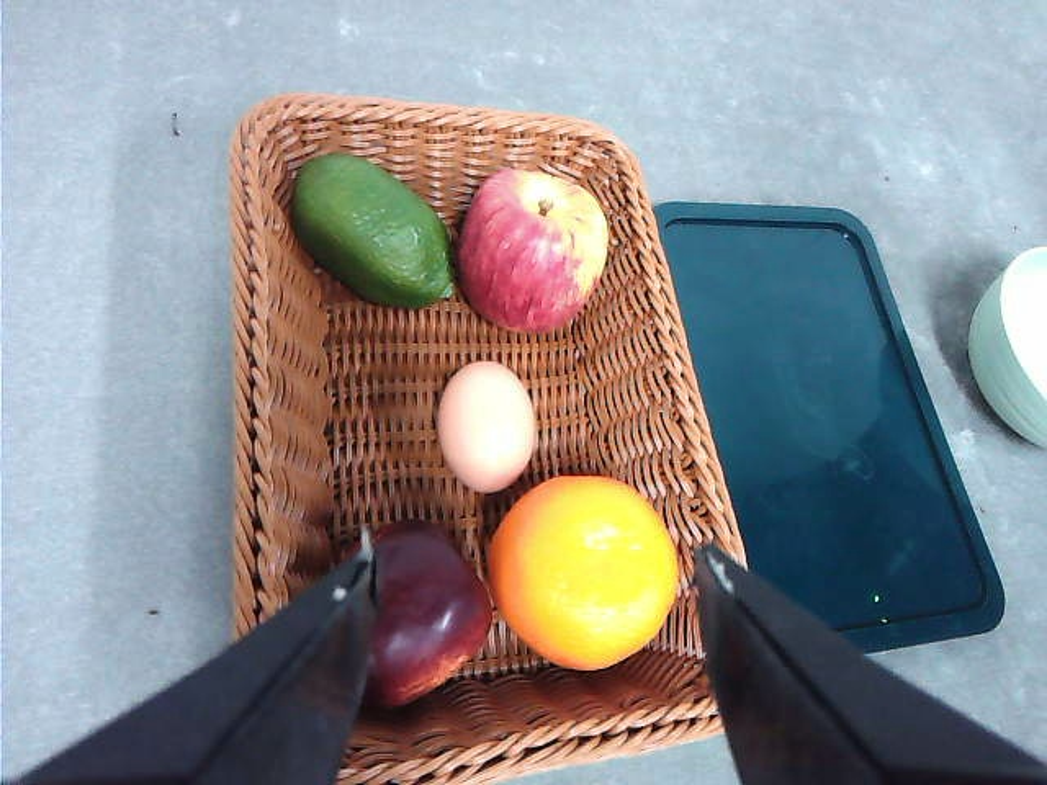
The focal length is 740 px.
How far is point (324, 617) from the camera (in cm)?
10.0
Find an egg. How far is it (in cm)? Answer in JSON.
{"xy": [485, 416], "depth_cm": 32.3}
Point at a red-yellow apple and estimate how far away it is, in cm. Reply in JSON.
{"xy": [532, 246], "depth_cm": 32.9}
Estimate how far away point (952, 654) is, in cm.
39.6
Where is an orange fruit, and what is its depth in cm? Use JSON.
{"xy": [583, 573], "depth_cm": 28.3}
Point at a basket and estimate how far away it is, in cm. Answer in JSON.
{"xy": [339, 375], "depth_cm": 35.3}
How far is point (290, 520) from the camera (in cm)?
28.9
